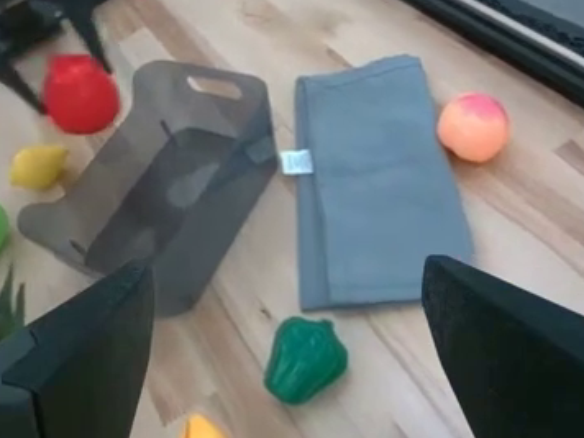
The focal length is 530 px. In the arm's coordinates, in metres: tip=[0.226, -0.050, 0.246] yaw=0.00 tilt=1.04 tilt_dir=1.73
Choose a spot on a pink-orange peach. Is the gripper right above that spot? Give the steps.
Pink-orange peach: pixel (473, 118)
Going straight down, the gripper lands: below the picture
Error right in the picture ≈ 0.110 m
Error up in the picture ≈ 0.230 m
Picture right, in the arm's axes = (cos(yaw), sin(yaw)) = (cos(0.00), sin(0.00)) = (1.000, 0.000)
Picture up, in the arm's axes = (-sin(yaw), cos(yaw)) = (0.000, 1.000)
Move = error right * picture right + error up * picture up = 0.110 * (1.000, 0.000) + 0.230 * (0.000, 1.000) = (0.110, 0.230) m
Target = tip + move = (0.226, -0.050) + (0.110, 0.230) = (0.336, 0.180) m
Length of the move = sqrt(0.110^2 + 0.230^2) = 0.255 m
Lined up (within 0.02 m)? 0.255 >= 0.02, so no
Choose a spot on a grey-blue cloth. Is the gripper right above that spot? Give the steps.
Grey-blue cloth: pixel (378, 197)
Going straight down, the gripper lands: below the picture
Error right in the picture ≈ 0.033 m
Error up in the picture ≈ 0.193 m
Picture right, in the arm's axes = (cos(yaw), sin(yaw)) = (cos(0.00), sin(0.00)) = (1.000, 0.000)
Picture up, in the arm's axes = (-sin(yaw), cos(yaw)) = (0.000, 1.000)
Move = error right * picture right + error up * picture up = 0.033 * (1.000, 0.000) + 0.193 * (0.000, 1.000) = (0.033, 0.193) m
Target = tip + move = (0.226, -0.050) + (0.033, 0.193) = (0.259, 0.143) m
Length of the move = sqrt(0.033^2 + 0.193^2) = 0.196 m
Lined up (within 0.02 m)? 0.196 >= 0.02, so no
